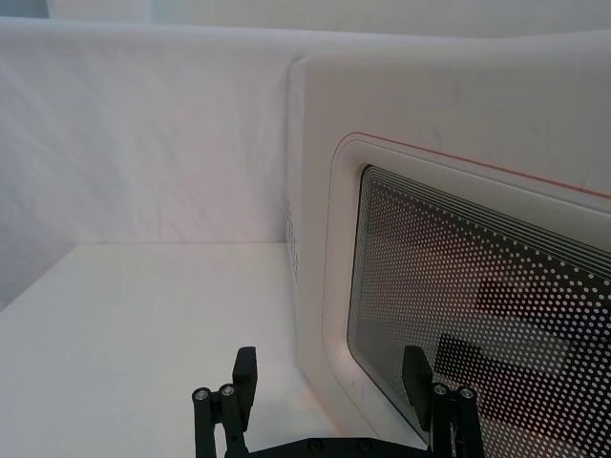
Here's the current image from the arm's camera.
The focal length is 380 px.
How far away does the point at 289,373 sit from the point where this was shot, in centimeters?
32.4 centimeters
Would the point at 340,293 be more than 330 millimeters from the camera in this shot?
no
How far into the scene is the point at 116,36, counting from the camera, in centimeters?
45.0 centimeters
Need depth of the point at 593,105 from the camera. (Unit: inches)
3.9 inches
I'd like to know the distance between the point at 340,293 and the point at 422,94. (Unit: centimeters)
14.4 centimeters
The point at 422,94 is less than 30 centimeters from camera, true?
yes
